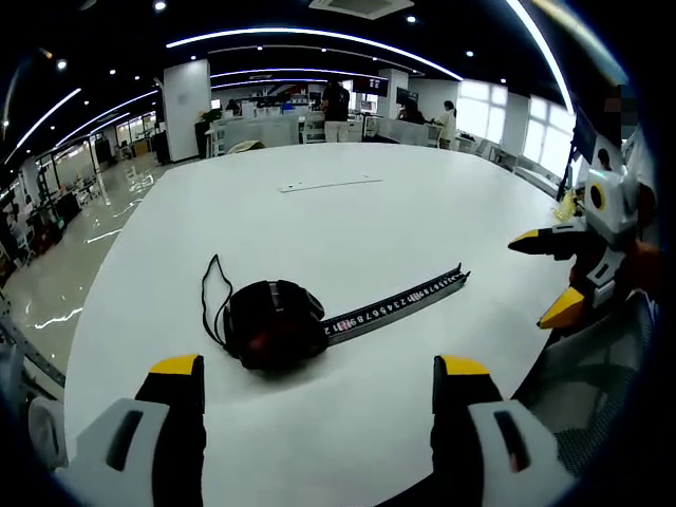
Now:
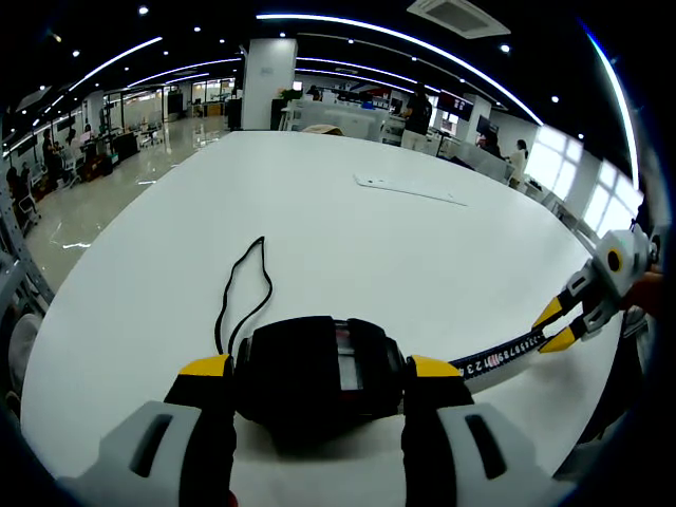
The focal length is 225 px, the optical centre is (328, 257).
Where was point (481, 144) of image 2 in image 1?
[402, 114]
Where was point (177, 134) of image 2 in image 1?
[112, 182]
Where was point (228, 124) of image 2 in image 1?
[158, 159]
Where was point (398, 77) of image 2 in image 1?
[312, 71]
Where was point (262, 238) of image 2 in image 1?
[216, 255]
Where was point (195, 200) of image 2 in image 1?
[157, 242]
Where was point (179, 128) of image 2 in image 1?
[112, 175]
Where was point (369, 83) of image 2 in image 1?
[285, 83]
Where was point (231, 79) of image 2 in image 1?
[152, 113]
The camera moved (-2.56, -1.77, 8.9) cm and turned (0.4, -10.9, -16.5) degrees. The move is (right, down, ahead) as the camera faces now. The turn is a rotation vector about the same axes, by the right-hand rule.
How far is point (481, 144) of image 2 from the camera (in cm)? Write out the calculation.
Match in image 1: (402, 114)
Lens distortion: too large to triangulate
Estimated depth ≈ 254.2 cm
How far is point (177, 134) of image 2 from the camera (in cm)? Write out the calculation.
Match in image 1: (112, 182)
Lens distortion: too large to triangulate
Estimated depth ≈ 365.7 cm
